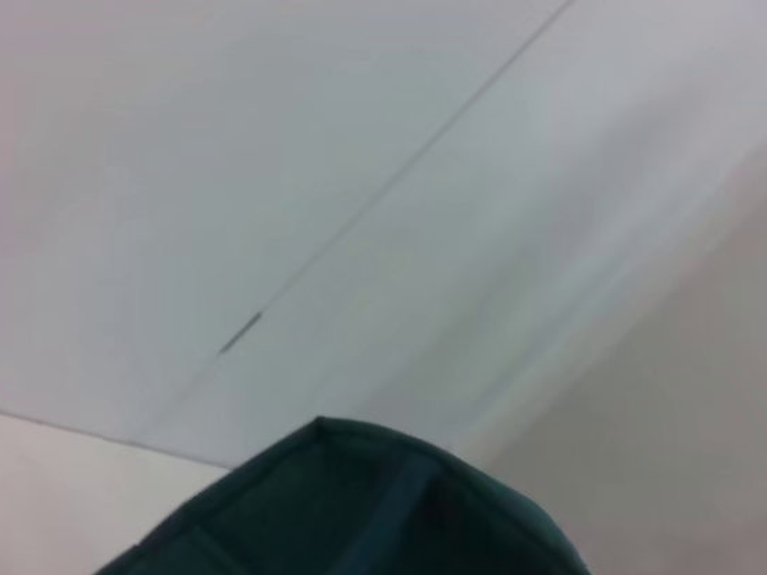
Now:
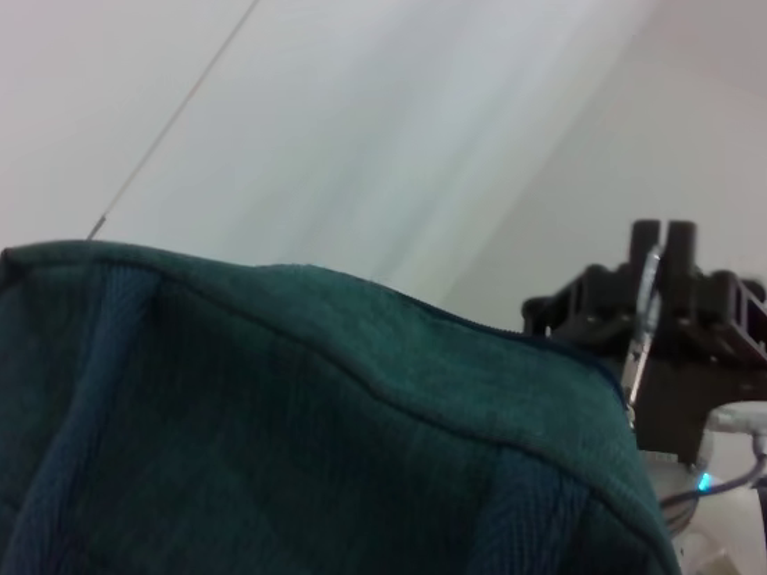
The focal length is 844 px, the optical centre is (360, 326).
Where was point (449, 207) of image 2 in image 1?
[576, 322]
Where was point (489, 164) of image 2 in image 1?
[624, 285]
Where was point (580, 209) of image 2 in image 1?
[709, 339]
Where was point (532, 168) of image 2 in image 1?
[666, 291]
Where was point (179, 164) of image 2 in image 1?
[336, 272]
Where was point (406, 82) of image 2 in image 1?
[562, 209]
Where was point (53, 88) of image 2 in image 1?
[243, 202]
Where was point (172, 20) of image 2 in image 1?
[362, 149]
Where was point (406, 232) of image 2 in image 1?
[529, 343]
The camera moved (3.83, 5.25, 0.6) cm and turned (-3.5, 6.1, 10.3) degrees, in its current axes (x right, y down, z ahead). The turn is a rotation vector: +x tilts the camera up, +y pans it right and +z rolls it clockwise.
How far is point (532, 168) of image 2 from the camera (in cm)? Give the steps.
In image 1: (666, 291)
Lens distortion: small
Corrected for the turn = (666, 291) rotated by (3.5, -6.1, -10.3) degrees = (554, 196)
Disparity in y = 196 - 168 = 28 px
Pixels from centre = 196 - 326 = -130 px
Depth = (focal length × move down - pixels from centre × move ahead) / disparity = (844 × 5.25 - (-130) × 0.6) / 28 = (4431 - (-78)) / 28 = 4509 / 28 = 161.0 cm
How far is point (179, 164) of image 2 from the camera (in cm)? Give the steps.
In image 1: (336, 272)
Lens distortion: small
Corrected for the turn = (336, 272) rotated by (3.5, -6.1, -10.3) degrees = (231, 233)
Disparity in y = 233 - 164 = 69 px
Pixels from centre = 233 - 326 = -93 px
Depth = (focal length × move down - pixels from centre × move ahead) / disparity = (844 × 5.25 - (-93) × 0.6) / 69 = (4431 - (-55.8)) / 69 = 4486.8 / 69 = 65.0 cm
